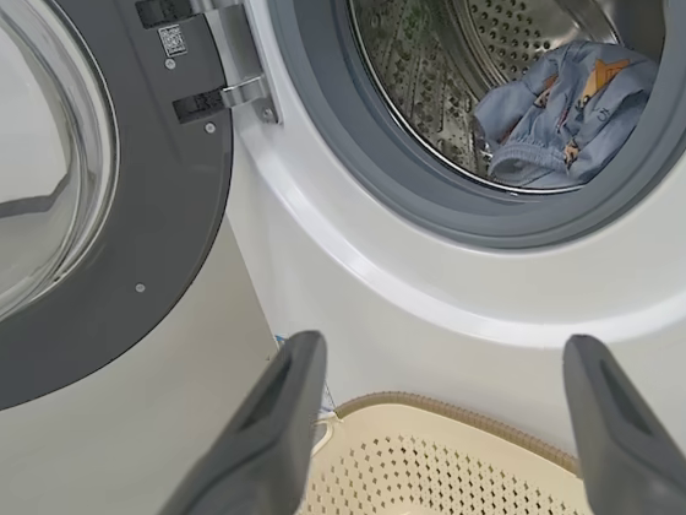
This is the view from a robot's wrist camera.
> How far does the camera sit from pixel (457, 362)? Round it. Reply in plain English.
About 50 cm.
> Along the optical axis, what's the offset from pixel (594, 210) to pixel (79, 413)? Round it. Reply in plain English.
Estimated 47 cm.
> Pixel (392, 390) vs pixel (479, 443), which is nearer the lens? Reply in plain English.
Pixel (479, 443) is closest.
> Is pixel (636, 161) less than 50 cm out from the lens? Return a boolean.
true
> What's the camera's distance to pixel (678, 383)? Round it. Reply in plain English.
It's about 36 cm away.
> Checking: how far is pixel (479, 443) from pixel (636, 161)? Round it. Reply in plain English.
Around 27 cm.
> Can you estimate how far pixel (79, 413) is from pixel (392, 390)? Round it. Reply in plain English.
Estimated: 47 cm.
